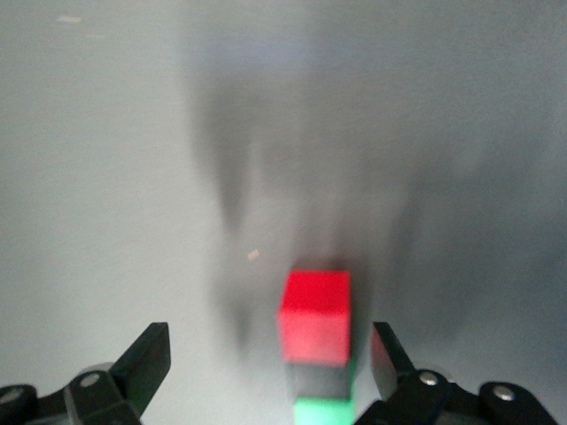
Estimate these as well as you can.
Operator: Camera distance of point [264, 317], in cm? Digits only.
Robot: 20.8
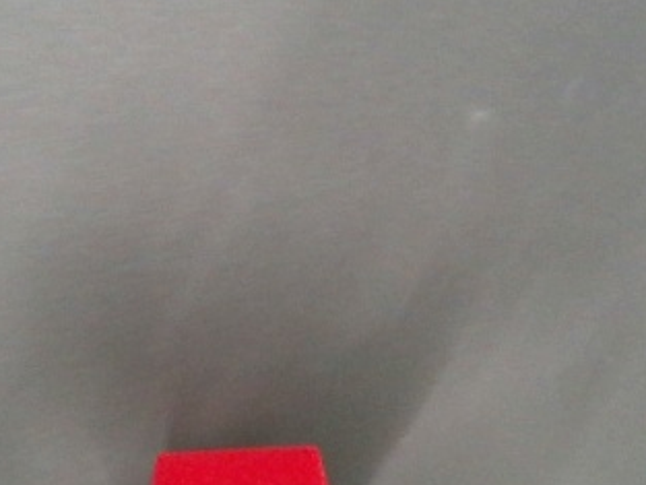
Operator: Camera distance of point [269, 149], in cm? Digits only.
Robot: 16.3
